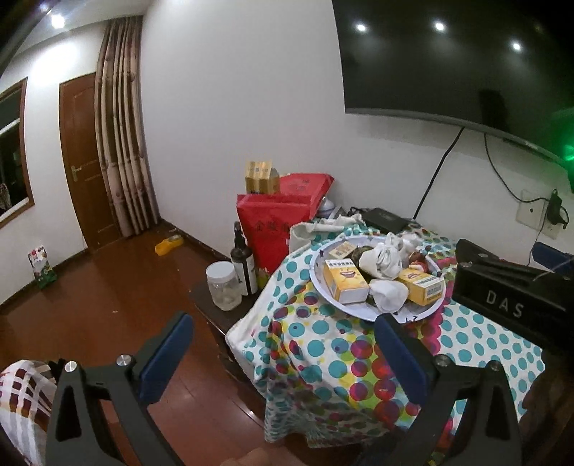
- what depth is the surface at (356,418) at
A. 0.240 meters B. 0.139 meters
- A
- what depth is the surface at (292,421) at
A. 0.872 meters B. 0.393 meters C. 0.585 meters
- B
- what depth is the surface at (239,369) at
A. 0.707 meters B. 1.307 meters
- A
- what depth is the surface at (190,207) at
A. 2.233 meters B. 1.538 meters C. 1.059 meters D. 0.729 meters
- B
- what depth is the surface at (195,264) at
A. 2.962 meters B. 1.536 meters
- B
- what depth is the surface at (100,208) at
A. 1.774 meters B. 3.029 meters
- A
